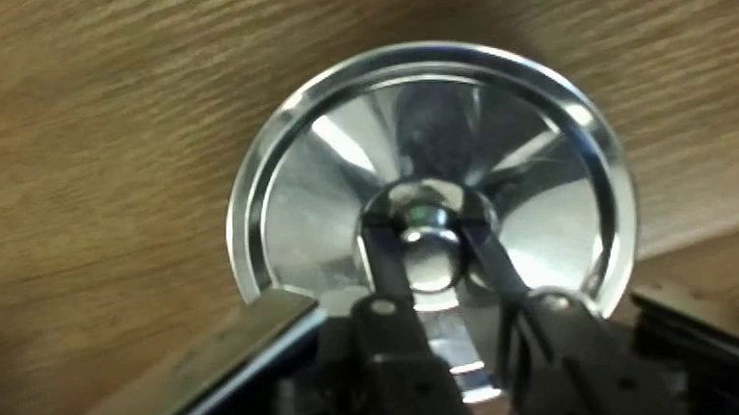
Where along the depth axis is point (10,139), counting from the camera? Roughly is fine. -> 19 centimeters
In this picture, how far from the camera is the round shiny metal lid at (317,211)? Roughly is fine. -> 18 centimeters
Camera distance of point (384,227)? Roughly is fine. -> 17 centimeters
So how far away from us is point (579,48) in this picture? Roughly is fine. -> 18 centimeters
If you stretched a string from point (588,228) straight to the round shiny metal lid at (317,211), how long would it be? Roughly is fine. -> 7 centimeters
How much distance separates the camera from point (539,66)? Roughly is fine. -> 17 centimeters
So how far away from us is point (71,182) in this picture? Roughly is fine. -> 20 centimeters
